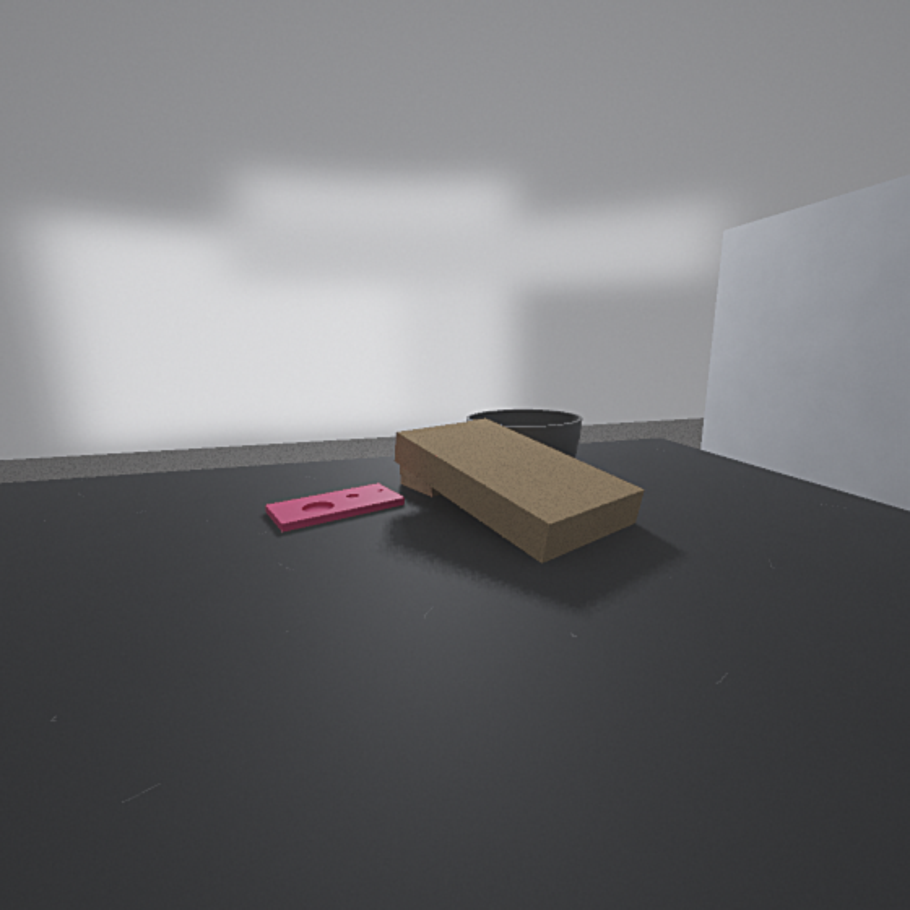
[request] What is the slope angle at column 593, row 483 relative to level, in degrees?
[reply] 11
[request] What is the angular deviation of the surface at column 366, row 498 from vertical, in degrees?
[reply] 89
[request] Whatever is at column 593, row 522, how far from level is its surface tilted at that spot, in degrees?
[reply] 79
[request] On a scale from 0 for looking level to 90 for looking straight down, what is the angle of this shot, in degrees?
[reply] 13
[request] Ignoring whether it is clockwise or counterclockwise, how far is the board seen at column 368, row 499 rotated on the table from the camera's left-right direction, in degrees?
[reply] 34
